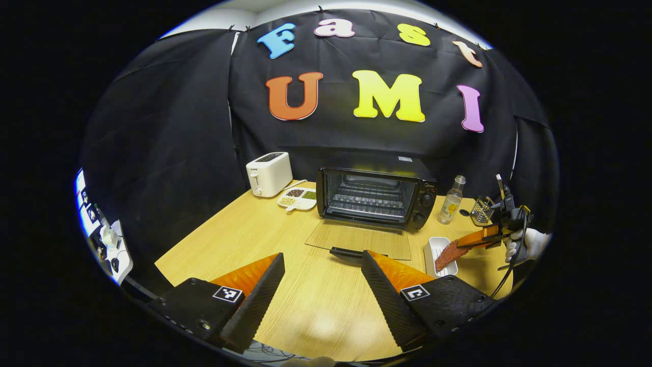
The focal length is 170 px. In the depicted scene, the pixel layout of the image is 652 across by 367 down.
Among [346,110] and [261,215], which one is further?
[346,110]

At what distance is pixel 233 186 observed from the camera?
887 millimetres

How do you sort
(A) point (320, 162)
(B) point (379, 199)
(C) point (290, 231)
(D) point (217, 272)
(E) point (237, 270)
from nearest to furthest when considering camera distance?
(E) point (237, 270) < (D) point (217, 272) < (C) point (290, 231) < (B) point (379, 199) < (A) point (320, 162)

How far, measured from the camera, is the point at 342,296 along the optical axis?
10.48 inches

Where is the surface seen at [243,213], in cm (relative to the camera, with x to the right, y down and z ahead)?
(-30.4, 11.2, 55.1)

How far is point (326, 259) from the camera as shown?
36.9 cm

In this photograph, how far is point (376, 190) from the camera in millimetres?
596

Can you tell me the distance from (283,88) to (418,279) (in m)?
0.91

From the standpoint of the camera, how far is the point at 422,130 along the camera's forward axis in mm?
612

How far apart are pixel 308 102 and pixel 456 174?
0.85 m

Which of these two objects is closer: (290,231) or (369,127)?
(290,231)

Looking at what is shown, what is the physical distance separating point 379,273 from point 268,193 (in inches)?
23.45

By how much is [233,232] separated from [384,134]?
75.6cm

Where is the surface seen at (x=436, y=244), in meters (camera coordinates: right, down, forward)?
(0.310, 0.181, 0.348)

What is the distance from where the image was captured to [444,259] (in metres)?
0.27

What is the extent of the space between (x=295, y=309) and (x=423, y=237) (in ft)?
1.35

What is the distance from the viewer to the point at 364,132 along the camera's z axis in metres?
0.69

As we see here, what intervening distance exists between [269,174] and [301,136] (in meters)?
0.30

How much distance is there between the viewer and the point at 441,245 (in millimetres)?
340

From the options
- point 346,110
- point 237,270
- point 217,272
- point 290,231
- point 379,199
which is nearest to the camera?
point 237,270

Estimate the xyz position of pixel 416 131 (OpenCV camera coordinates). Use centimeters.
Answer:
(42.5, -29.0, 62.3)

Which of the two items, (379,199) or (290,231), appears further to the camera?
(379,199)

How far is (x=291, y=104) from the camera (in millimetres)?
702
